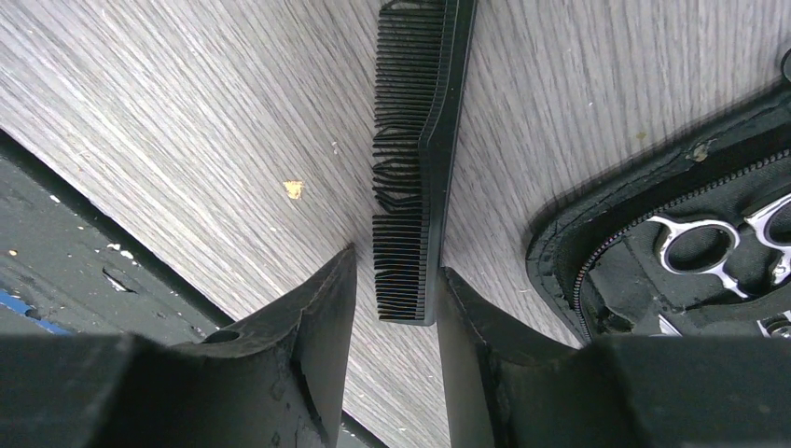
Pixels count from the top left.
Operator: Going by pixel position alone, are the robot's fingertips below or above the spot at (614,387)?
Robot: above
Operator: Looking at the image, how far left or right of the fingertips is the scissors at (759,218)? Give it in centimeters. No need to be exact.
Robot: right 12 cm
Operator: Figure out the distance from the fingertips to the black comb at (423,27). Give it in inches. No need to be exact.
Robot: around 3 in
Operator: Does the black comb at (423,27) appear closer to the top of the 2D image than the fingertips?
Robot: yes
